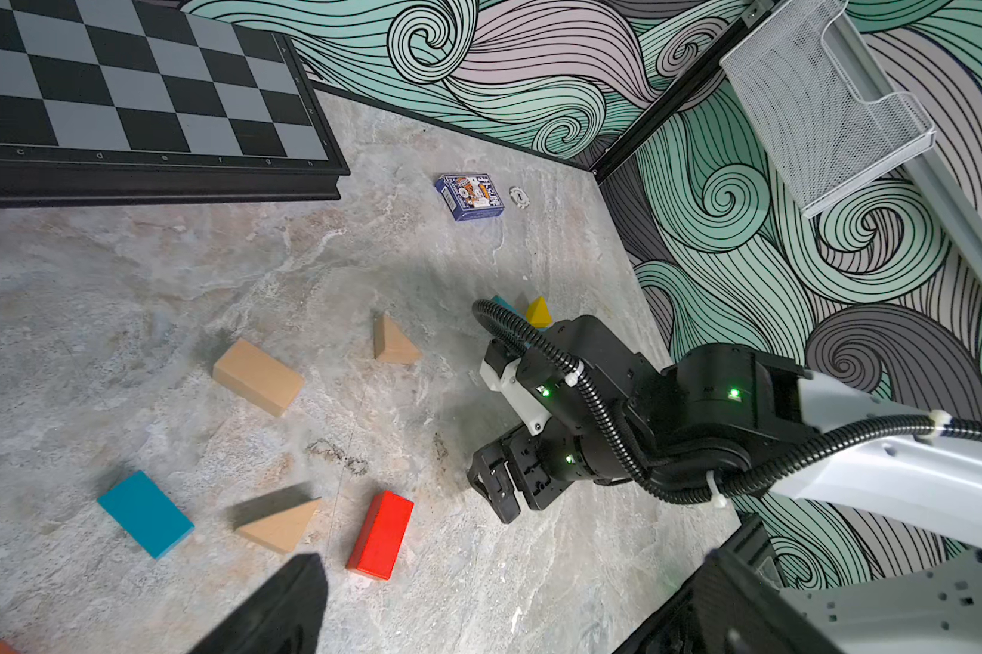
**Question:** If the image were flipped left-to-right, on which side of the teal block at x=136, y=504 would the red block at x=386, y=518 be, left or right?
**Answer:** left

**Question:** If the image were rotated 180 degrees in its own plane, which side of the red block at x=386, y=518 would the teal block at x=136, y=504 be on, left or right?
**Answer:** right

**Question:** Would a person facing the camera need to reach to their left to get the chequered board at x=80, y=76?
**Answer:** no

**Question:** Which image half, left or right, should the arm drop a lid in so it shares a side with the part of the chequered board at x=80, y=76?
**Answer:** left

